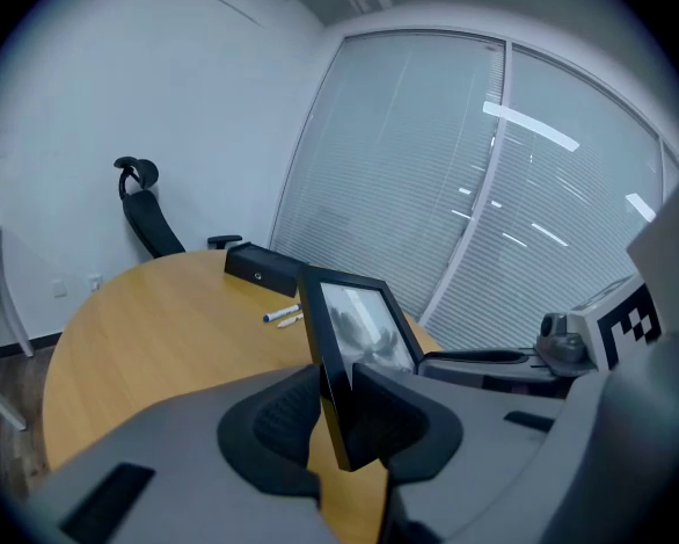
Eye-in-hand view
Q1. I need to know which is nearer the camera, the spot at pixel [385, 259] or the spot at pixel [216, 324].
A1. spot at pixel [216, 324]

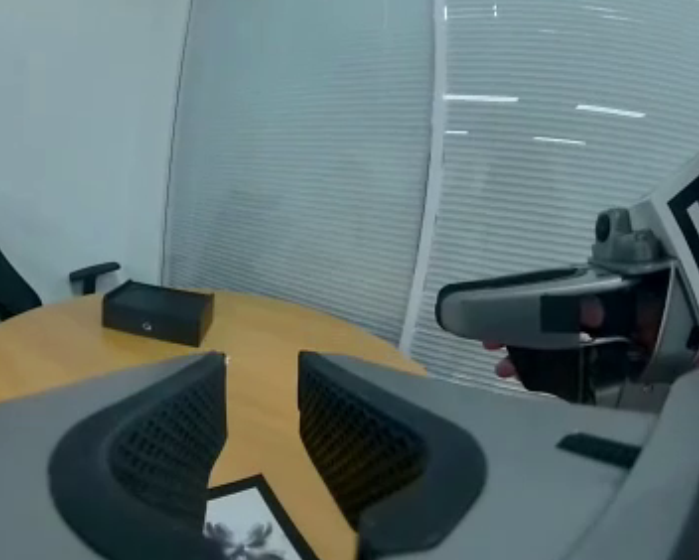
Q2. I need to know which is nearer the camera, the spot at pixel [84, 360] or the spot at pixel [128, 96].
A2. spot at pixel [84, 360]

